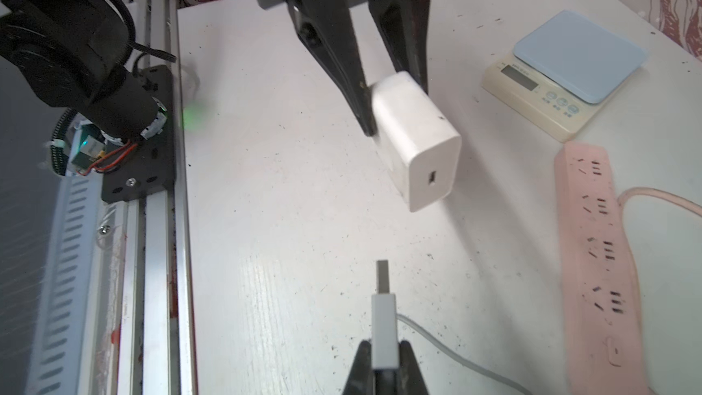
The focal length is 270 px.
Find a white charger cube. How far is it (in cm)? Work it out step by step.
Position in the image: (417, 138)
Endpoints: (383, 79), (446, 195)
Apparent span = √((446 − 383)² + (195 − 79)²) = 132 px
Physical span ≈ 7.2 cm
Depth = focal length × physical span / apparent span = 270 × 7.2 / 132 = 14.7 cm
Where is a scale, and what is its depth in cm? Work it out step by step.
Position in the image: (566, 69)
Endpoints: (527, 35), (603, 105)
Apparent span = √((603 − 527)² + (105 − 35)²) = 103 px
Physical span ≈ 12.8 cm
Depth = focal length × physical span / apparent span = 270 × 12.8 / 103 = 33.6 cm
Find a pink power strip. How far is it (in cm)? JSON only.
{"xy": [606, 371], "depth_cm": 20.4}
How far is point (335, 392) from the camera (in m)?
0.224
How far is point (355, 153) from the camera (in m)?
0.329
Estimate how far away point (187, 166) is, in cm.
32.5
